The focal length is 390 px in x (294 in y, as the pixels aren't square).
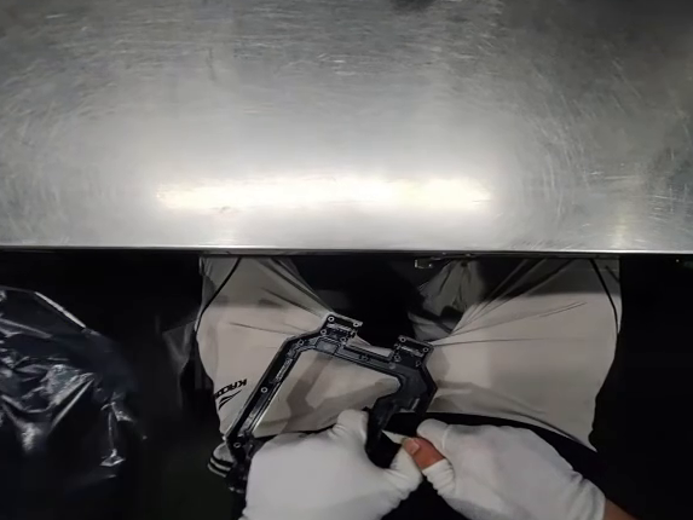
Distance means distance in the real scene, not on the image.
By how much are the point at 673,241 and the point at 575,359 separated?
0.198 m

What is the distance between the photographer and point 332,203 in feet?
0.828

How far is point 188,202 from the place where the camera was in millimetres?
257

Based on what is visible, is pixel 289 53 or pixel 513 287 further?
pixel 513 287

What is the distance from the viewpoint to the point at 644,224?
239 mm

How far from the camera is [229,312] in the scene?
0.471 meters

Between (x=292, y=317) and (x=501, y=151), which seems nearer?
(x=501, y=151)

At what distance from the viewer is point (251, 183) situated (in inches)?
10.07

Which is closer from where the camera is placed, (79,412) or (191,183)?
(191,183)

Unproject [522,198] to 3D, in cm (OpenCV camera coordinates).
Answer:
(11.3, -5.2, 24.5)

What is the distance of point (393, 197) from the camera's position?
25.1cm

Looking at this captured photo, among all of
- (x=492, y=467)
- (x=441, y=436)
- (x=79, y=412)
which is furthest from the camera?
(x=79, y=412)

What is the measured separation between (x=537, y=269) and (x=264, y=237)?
0.278 m

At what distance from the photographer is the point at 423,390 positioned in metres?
0.319

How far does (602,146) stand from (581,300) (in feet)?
0.691

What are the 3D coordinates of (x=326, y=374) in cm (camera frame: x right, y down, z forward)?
(-2.1, 16.0, 41.2)

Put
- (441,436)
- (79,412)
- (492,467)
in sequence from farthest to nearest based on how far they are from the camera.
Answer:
(79,412) → (441,436) → (492,467)

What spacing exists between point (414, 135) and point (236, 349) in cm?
34.5

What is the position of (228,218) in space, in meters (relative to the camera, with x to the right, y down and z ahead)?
(-0.070, -0.033, 0.255)

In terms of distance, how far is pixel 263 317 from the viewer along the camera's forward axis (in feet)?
1.520

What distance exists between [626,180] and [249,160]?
241 mm

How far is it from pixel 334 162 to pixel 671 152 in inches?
8.68

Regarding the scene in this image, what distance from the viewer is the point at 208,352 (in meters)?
0.472
